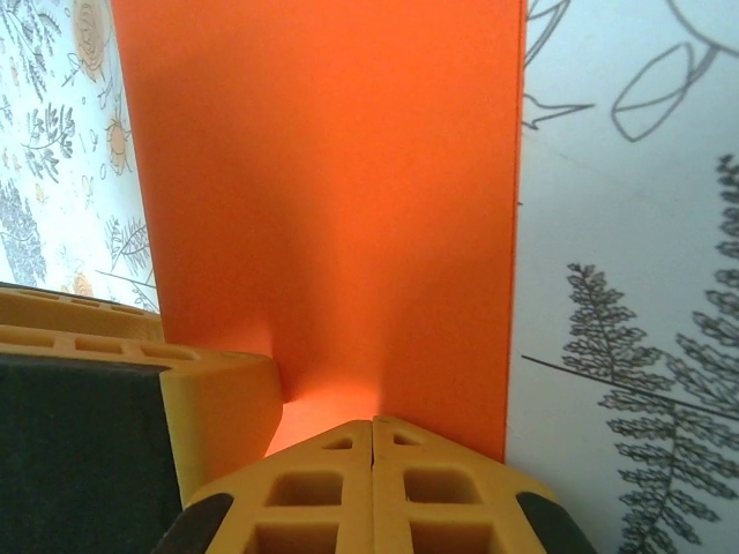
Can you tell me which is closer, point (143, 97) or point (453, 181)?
point (453, 181)

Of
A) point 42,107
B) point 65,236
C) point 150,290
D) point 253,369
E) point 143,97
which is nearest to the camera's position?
point 253,369

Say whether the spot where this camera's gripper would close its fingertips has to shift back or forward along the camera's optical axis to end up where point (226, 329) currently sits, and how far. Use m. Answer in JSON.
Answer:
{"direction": "forward", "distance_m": 0.032}

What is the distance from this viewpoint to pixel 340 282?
0.300 ft

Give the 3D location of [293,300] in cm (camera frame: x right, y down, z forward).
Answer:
(-1.7, 0.6, 10.3)

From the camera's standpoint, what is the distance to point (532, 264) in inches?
2.51

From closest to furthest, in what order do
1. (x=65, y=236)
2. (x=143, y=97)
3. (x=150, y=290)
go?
1. (x=143, y=97)
2. (x=150, y=290)
3. (x=65, y=236)

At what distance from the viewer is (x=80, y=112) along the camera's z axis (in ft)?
0.586

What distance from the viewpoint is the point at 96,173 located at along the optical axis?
182mm

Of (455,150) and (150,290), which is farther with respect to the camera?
(150,290)

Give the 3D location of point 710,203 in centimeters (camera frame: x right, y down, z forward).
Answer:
(3.6, -0.8, 4.8)

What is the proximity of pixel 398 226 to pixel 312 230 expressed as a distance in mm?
23

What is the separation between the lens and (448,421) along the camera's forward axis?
8.0 centimetres

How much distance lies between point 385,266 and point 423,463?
3.4 centimetres

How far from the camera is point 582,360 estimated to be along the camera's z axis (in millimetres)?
62

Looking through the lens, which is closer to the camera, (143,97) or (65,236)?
(143,97)

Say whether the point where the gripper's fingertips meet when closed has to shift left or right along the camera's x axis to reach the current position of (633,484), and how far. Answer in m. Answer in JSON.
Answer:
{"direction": "right", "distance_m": 0.035}

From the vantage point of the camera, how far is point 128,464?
0.069 meters

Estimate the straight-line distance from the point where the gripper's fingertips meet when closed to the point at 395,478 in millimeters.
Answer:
26

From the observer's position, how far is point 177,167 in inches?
5.05

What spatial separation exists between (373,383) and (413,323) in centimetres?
1.8

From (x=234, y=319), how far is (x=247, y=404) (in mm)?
35

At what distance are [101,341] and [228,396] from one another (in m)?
0.026

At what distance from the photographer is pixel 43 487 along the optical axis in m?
0.063

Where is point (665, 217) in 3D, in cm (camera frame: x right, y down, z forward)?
(3.4, -0.7, 5.1)

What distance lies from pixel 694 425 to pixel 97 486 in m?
0.082

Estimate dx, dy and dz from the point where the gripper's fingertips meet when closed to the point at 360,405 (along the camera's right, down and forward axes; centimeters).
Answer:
(-0.3, -0.7, 0.2)
